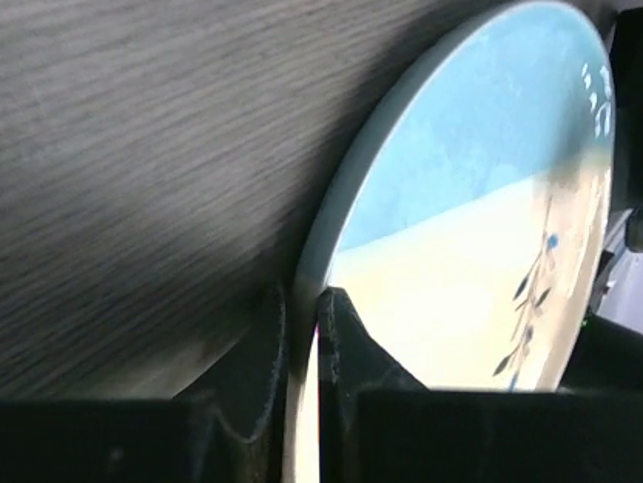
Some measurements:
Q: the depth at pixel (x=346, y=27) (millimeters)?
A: The depth is 136 millimeters.
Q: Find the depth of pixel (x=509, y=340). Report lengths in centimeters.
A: I'd say 29.4 centimeters.
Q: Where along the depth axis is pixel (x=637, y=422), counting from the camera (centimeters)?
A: About 3.5 centimeters from the camera.
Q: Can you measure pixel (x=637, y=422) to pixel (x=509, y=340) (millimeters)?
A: I'd say 272 millimeters.
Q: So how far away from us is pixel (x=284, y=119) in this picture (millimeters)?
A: Close to 131 millimeters.
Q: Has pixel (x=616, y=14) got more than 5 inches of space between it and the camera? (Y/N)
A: Y
